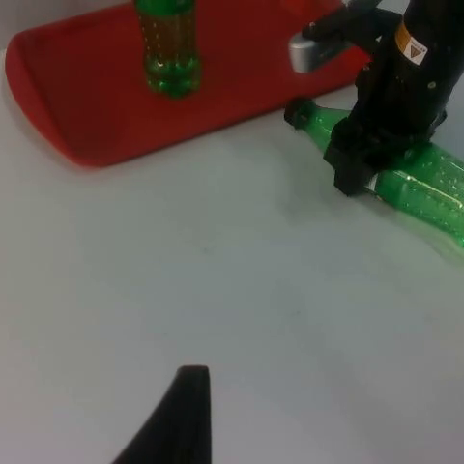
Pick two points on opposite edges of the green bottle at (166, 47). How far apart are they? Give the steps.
Real size ≈ 5.2 cm
Opposite edges: (144, 49), (195, 45)
Apparent size = sqrt((195 - 144)^2 + (49 - 45)^2) = 51 px
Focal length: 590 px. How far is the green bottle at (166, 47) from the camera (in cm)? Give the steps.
Distance from the camera = focal length * real size / apparent size = 590 * 5.2 / 51 = 60.2 cm
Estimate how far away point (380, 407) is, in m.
0.415
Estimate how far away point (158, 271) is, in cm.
49.2
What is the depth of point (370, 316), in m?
0.462
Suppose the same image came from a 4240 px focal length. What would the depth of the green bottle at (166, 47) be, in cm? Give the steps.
Distance from the camera = focal length * real size / apparent size = 4240 * 5.2 / 51 = 432.3 cm
